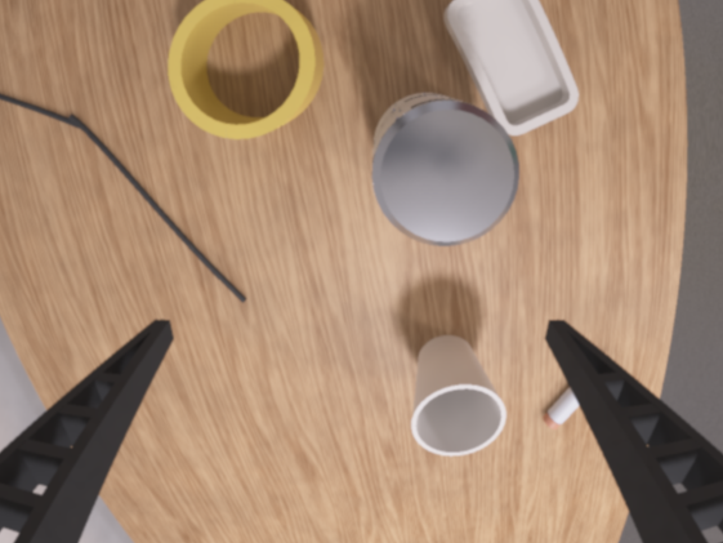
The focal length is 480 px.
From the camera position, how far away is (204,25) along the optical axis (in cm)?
26.2

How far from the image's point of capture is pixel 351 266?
36.4cm

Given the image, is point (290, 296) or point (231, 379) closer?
point (290, 296)

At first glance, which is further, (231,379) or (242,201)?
(231,379)

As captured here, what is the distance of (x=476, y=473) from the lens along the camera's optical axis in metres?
0.45

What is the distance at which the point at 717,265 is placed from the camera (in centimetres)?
118.4

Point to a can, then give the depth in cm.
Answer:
[442, 169], 22.2 cm

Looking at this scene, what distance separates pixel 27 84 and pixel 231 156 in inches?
7.82

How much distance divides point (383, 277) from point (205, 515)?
0.38 meters

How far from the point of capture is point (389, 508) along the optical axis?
0.48 m

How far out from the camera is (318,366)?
0.40 metres

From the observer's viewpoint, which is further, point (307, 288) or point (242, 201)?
point (307, 288)

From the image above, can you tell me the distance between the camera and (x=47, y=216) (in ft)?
1.16

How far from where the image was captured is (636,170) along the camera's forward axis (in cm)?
32.4

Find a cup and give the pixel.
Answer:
(454, 410)

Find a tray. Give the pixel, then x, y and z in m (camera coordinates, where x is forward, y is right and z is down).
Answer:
[512, 54], at (0.293, 0.104, -0.149)

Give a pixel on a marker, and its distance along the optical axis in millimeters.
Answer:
(561, 410), 397 millimeters

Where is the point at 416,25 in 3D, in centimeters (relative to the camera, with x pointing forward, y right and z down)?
(29.1, 3.7, -16.6)

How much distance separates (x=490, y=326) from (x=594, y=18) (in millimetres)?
256

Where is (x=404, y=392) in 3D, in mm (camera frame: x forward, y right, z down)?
(410, 37, 107)

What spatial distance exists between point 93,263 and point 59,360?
0.13 m
